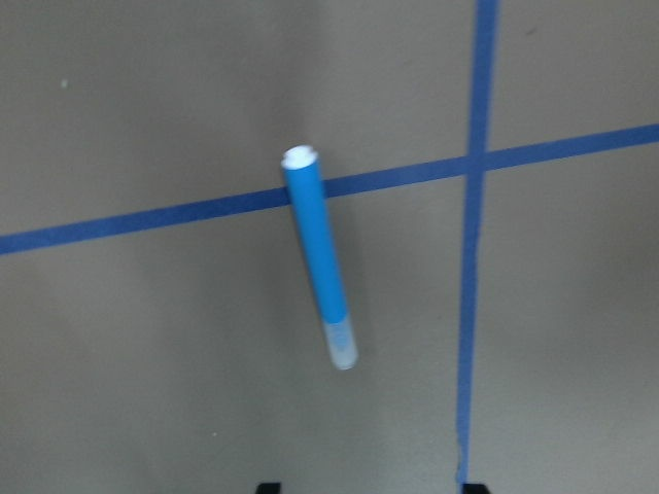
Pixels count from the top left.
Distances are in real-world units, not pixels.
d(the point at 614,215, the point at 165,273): 24.4 cm.
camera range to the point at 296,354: 28.5 cm.
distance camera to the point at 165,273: 24.5 cm.
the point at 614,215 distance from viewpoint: 26.2 cm.
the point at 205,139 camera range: 21.3 cm.
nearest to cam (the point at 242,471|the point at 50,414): The point at 50,414.
